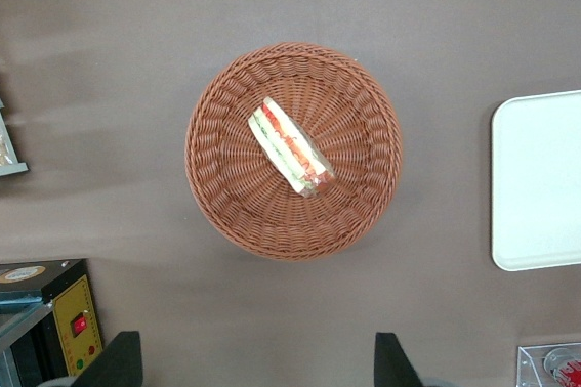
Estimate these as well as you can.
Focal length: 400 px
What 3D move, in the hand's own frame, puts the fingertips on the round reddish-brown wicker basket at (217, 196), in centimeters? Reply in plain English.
It needs 9.1 centimeters to the left, 0.5 centimeters up and 42.0 centimeters forward.
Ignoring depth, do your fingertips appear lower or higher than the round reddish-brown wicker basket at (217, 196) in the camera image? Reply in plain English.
The fingertips are lower in the camera image.
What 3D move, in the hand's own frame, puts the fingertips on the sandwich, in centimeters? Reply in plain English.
It needs 1.4 centimeters to the right, 7.4 centimeters up and 34.5 centimeters forward.
